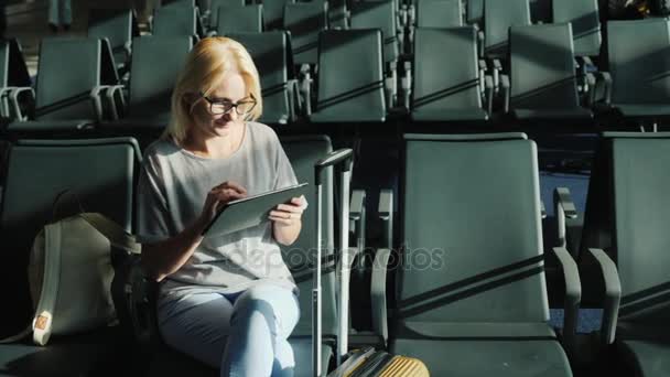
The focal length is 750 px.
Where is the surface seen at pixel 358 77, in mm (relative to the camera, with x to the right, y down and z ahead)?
(137, -639, 4348)

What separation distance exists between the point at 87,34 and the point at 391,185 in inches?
125

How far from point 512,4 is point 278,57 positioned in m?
2.01

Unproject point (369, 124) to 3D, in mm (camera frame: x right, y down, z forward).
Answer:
(212, -394, 4605)

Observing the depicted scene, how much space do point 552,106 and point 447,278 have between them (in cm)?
247

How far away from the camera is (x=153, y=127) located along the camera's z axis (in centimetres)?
423

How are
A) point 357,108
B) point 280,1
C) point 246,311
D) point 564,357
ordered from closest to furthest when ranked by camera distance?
point 246,311 → point 564,357 → point 357,108 → point 280,1

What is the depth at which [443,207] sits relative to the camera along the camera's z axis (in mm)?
2113

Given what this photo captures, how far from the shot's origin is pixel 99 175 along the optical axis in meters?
2.14

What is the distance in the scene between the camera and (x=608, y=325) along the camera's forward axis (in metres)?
1.88

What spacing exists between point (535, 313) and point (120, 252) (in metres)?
1.15

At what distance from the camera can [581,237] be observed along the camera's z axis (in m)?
2.31

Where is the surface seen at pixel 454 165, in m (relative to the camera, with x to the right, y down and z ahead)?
(0.34, -0.06, 2.13)

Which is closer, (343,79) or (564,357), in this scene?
(564,357)

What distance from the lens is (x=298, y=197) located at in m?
1.64

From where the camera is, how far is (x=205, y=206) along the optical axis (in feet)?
5.09

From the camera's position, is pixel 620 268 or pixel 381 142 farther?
pixel 381 142

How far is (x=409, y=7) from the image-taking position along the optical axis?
7055mm

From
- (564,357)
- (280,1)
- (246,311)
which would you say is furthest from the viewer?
(280,1)

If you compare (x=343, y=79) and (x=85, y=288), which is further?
(x=343, y=79)

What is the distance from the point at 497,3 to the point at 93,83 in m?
2.89

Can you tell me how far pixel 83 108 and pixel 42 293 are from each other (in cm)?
281

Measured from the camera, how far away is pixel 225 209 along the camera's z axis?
4.49 ft
